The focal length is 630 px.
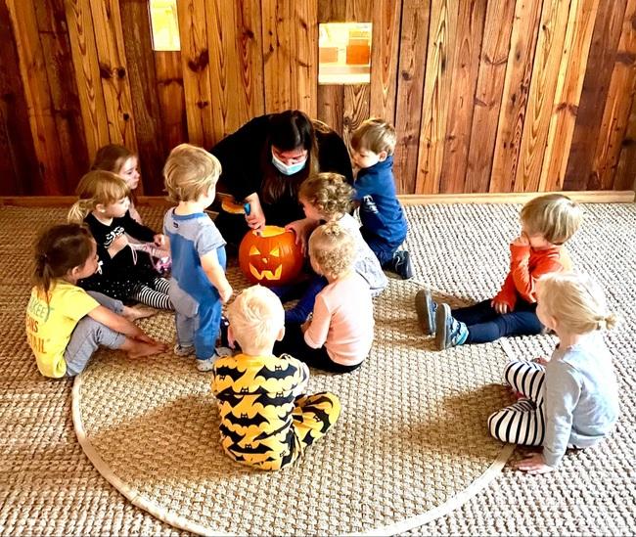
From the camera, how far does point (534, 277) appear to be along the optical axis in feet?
6.59

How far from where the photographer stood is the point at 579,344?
1516 millimetres

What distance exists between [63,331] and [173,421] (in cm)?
42

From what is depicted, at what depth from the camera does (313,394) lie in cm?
179

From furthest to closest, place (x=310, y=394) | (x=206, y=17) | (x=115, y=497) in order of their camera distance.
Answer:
(x=206, y=17) → (x=310, y=394) → (x=115, y=497)

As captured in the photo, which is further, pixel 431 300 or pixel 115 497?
pixel 431 300

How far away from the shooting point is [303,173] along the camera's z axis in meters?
2.33

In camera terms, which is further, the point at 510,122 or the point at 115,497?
the point at 510,122

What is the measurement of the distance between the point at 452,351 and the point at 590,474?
56 cm

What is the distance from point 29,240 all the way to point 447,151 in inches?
72.7

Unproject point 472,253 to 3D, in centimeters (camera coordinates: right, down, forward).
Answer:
(62, -6, 256)

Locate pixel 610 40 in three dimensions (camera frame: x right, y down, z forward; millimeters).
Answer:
(1232, -962, 2674)

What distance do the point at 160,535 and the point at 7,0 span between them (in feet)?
7.05

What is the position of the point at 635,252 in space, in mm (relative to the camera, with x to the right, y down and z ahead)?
(1290, -64, 2574)

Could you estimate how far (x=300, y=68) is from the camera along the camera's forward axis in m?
2.64

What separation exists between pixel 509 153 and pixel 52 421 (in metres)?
2.17

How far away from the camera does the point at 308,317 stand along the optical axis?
205 centimetres

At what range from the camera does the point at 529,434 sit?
163 cm

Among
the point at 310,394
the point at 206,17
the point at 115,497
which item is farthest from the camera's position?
the point at 206,17

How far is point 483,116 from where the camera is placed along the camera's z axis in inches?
110

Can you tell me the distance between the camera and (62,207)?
290 cm

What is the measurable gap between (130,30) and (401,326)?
63.2 inches

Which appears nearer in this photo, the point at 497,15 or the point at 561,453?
the point at 561,453
